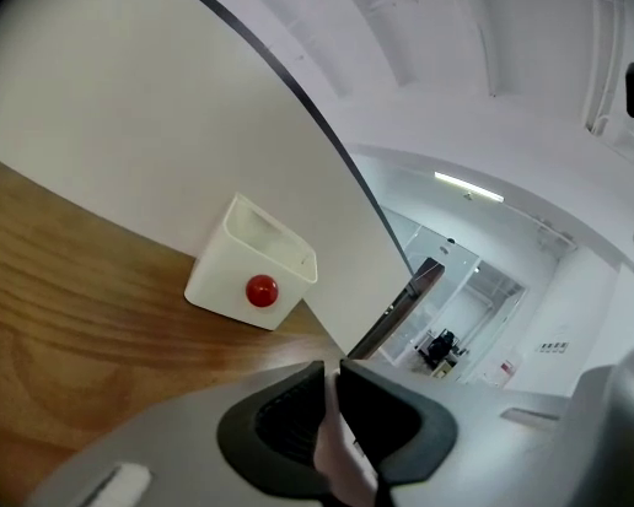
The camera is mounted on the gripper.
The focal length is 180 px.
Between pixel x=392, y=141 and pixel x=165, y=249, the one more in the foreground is pixel x=165, y=249.
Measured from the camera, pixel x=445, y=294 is 2.5 m away.
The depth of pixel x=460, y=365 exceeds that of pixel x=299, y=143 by 2.0 m.
